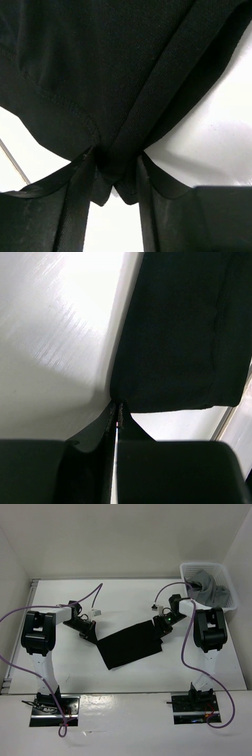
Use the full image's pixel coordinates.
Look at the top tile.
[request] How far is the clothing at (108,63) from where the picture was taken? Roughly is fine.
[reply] approx. 116 mm
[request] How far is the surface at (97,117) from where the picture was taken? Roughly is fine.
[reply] approx. 147 mm
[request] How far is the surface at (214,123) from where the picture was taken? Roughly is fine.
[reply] approx. 106 mm
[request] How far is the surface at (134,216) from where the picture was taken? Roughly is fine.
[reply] approx. 188 mm
